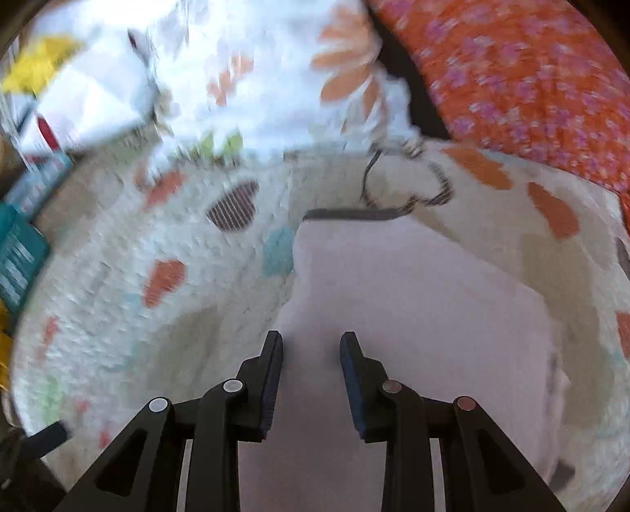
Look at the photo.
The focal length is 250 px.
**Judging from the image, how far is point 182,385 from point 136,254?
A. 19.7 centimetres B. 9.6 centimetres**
A

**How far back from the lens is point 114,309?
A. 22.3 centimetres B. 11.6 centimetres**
A

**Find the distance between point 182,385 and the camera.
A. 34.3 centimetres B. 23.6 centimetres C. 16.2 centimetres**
C

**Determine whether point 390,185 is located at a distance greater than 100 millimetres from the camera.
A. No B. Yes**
B

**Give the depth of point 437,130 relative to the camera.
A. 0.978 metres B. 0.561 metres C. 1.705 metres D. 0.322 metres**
D

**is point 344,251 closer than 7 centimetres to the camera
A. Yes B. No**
B

